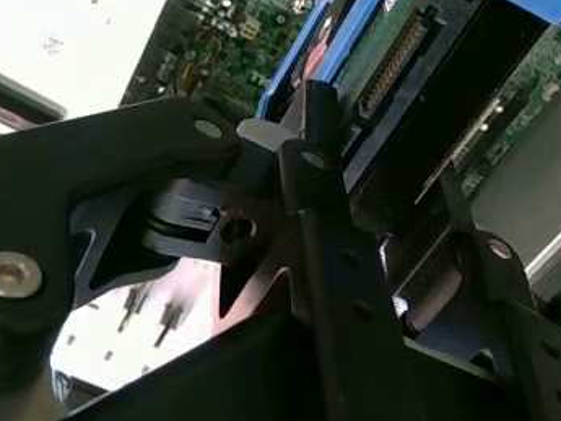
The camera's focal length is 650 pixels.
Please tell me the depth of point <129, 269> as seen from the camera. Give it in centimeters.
10.5 centimeters
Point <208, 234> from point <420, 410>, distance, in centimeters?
5.0 centimeters
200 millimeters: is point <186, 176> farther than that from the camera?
No
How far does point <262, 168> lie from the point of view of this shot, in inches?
4.5 inches
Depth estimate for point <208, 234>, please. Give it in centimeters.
11.0 centimeters
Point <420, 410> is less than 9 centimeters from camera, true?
Yes
